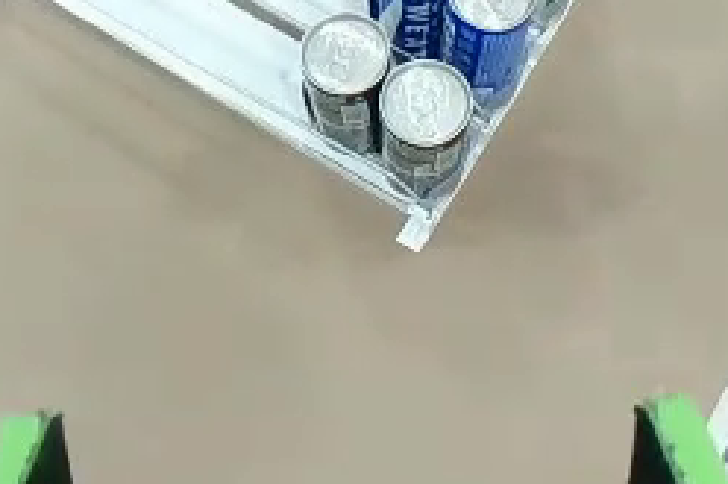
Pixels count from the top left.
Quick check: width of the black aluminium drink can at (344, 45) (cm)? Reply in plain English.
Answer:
The real-world width of the black aluminium drink can at (344, 45) is close to 4.3 cm.
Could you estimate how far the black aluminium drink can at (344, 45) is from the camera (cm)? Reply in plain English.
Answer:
The image puts the black aluminium drink can at (344, 45) at a depth of 60.2 cm.
